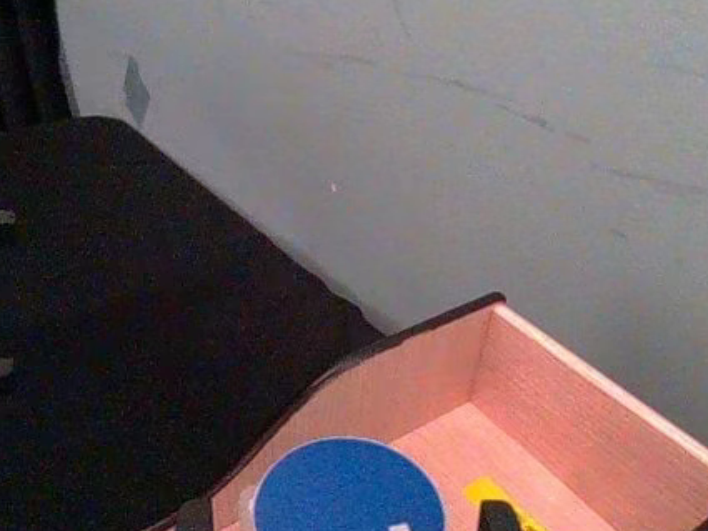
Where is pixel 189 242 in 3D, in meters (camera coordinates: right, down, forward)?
(-0.137, -0.019, 0.541)

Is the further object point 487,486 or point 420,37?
point 420,37

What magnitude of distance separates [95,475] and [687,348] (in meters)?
0.30

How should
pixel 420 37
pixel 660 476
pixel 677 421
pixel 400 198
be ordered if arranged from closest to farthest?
pixel 660 476
pixel 677 421
pixel 420 37
pixel 400 198

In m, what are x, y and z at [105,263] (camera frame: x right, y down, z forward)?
(-0.196, -0.001, 0.508)

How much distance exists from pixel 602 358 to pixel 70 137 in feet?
1.94

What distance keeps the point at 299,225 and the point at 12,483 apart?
27.8 centimetres

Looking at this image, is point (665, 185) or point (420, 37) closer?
point (665, 185)

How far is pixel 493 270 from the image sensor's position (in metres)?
0.37

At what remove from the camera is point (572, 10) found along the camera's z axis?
0.940 feet

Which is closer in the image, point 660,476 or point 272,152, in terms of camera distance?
point 660,476

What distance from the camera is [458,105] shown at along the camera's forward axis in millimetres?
352

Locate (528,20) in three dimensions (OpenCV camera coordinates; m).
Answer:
(0.077, -0.109, 0.305)

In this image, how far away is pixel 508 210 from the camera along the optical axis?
349mm

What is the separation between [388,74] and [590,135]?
13.3 centimetres

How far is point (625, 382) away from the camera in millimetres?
326

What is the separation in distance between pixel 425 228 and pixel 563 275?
0.10 m

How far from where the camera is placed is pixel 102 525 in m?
0.32

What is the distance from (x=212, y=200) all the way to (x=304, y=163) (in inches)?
5.80

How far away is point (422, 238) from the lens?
411 millimetres

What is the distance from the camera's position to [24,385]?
0.39m

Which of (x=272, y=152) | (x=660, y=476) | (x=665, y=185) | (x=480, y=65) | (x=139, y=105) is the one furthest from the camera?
(x=139, y=105)

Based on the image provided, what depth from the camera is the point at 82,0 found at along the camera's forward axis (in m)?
0.72
